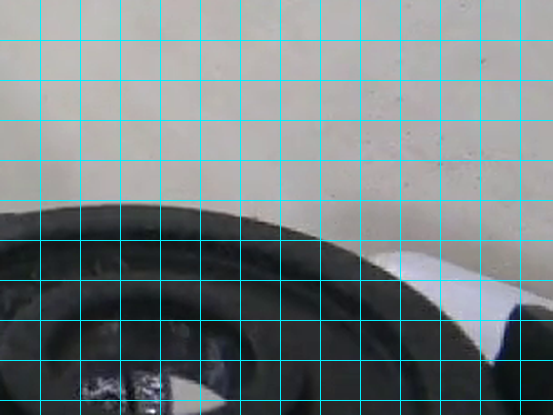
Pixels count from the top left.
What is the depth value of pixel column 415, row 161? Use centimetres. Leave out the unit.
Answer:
34.5
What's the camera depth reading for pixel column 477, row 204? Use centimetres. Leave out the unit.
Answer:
33.0
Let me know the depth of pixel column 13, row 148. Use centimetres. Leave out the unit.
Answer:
50.6
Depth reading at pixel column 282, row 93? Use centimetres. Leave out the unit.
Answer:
38.7
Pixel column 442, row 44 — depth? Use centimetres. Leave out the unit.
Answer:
34.3
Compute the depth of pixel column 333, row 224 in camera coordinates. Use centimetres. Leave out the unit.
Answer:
36.5
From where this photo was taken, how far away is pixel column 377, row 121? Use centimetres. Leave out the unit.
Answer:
35.8
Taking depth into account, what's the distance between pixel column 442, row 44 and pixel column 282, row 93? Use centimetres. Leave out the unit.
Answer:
7.5
